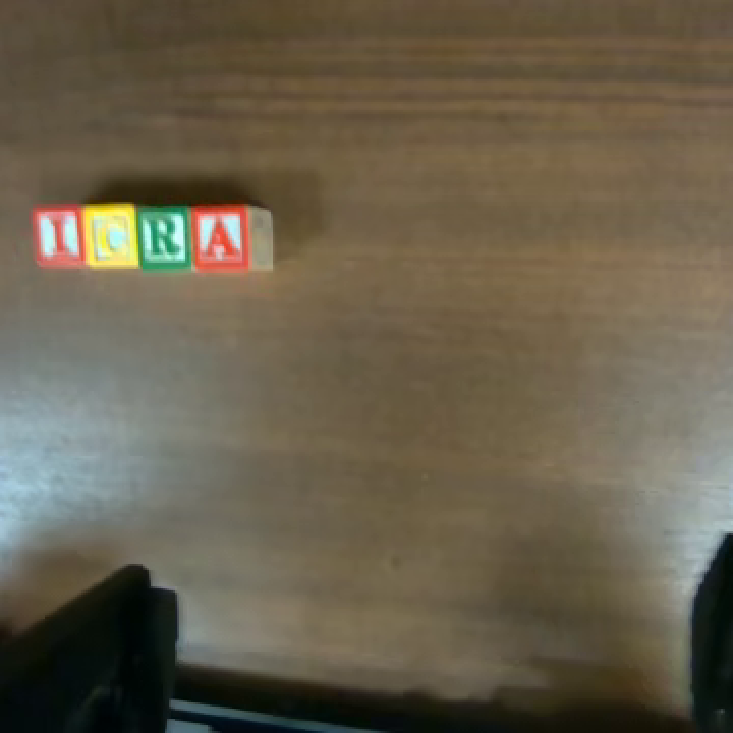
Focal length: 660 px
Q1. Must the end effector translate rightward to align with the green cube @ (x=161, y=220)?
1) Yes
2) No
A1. 2

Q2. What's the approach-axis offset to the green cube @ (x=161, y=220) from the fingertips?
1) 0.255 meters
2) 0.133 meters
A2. 1

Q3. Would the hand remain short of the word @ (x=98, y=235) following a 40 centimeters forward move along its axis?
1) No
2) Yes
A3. 1

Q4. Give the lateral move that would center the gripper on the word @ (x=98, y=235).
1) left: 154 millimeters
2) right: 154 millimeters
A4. 1

